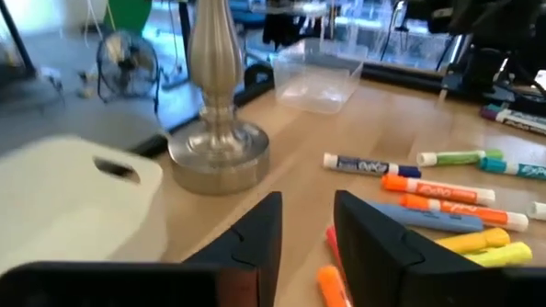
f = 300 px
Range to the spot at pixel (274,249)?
Estimated at 8.3 cm.
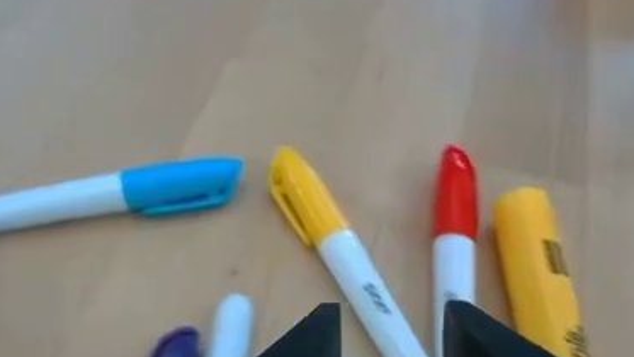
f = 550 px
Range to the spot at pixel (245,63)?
Estimated at 22.4 cm.
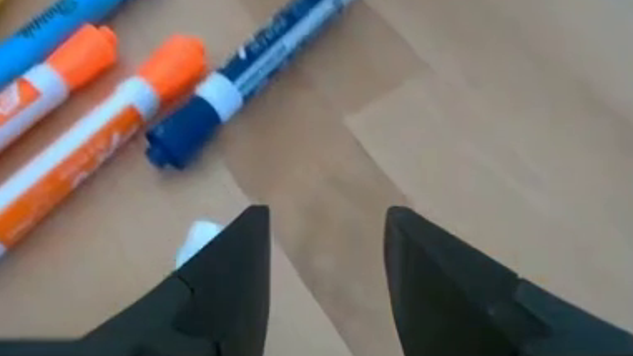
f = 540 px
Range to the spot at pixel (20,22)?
Estimated at 22.9 cm.
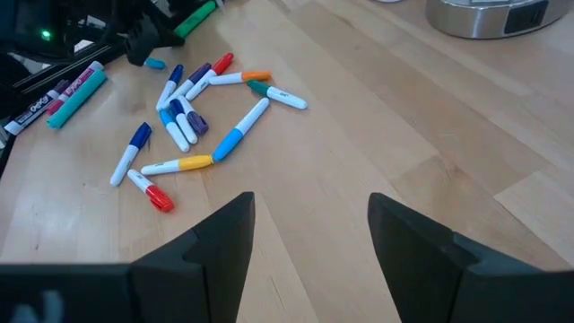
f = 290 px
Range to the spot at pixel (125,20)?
Estimated at 40.2 cm.
